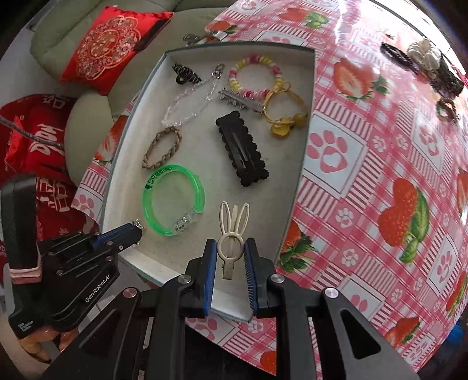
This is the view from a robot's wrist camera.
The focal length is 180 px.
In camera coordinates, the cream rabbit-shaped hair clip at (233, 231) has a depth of 12 cm.
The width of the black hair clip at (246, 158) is 3 cm.
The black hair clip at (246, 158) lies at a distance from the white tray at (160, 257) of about 15 cm.
